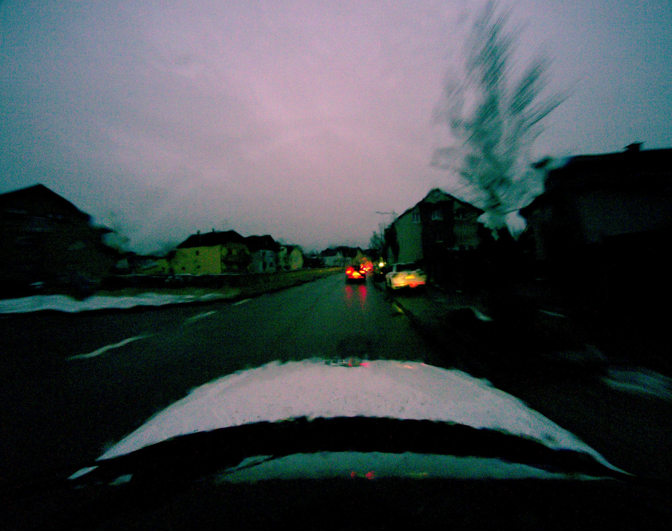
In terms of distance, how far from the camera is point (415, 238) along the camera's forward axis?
107 ft

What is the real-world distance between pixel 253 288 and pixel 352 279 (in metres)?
10.5

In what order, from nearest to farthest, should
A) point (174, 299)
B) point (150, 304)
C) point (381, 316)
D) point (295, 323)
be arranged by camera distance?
point (295, 323)
point (381, 316)
point (150, 304)
point (174, 299)

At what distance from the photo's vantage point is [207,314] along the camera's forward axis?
7.97 meters

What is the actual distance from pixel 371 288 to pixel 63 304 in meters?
15.3

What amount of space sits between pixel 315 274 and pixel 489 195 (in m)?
29.6

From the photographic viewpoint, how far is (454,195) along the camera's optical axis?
526 cm

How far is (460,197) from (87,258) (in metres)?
41.3

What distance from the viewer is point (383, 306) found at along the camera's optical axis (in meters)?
9.58

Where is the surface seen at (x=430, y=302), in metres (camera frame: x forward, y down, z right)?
(9.73, 1.46, 3.49)

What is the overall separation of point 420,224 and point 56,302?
3198 centimetres

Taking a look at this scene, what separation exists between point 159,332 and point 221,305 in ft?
13.0

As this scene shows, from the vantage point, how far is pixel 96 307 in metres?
8.94

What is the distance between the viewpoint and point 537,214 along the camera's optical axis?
24178 mm

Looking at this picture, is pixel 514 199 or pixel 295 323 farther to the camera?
pixel 295 323

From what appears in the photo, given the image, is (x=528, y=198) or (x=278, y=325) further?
(x=278, y=325)

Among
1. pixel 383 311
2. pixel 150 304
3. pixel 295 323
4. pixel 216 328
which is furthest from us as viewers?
pixel 150 304

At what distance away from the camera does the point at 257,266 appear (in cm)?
6359

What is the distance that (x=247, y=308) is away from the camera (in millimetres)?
9108

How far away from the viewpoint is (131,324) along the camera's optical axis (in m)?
6.82

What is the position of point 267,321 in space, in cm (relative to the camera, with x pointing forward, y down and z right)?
(707, 158, -206)

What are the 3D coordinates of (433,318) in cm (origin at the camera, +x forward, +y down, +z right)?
(698, 149, 257)

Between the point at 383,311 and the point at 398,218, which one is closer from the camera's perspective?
the point at 383,311
